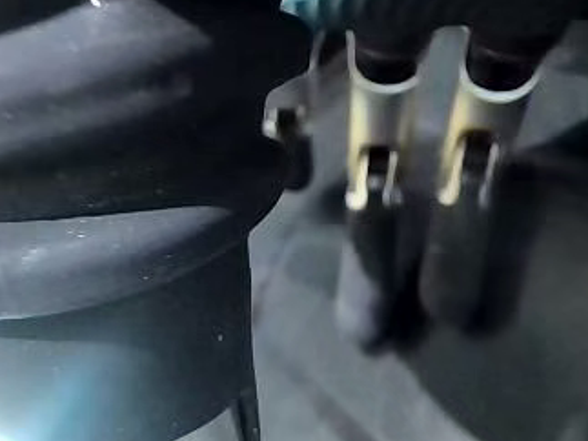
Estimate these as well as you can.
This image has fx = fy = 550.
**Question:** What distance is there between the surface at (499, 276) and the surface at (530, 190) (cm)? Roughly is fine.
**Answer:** 2 cm.

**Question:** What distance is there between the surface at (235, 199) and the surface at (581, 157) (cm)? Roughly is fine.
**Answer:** 9 cm.

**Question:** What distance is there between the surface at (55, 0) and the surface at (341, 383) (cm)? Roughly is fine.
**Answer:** 11 cm.

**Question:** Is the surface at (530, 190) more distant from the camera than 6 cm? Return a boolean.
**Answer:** True

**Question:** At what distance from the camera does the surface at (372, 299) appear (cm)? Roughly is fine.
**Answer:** 13 cm.

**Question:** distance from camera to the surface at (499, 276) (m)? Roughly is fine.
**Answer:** 0.11 m.

